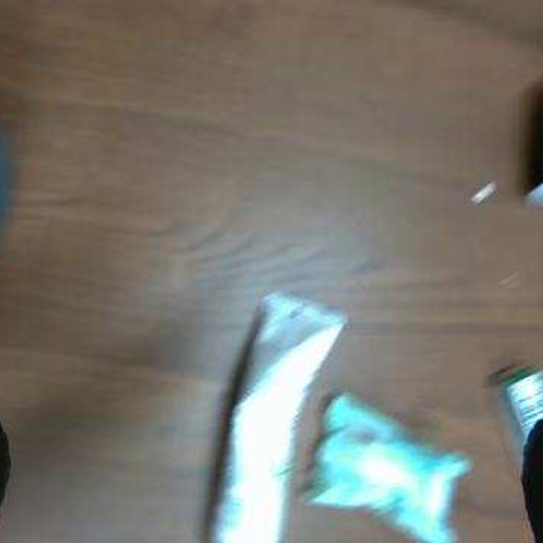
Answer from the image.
If arms enter from the left and right edges of the photo and the nearer arm always does the grasp, should the right arm take the teal packet @ x=382, y=474? Answer: yes
If the teal packet @ x=382, y=474 were pushed directly toward the centre of the photo, which way would it move in the image, right or left? Answer: left
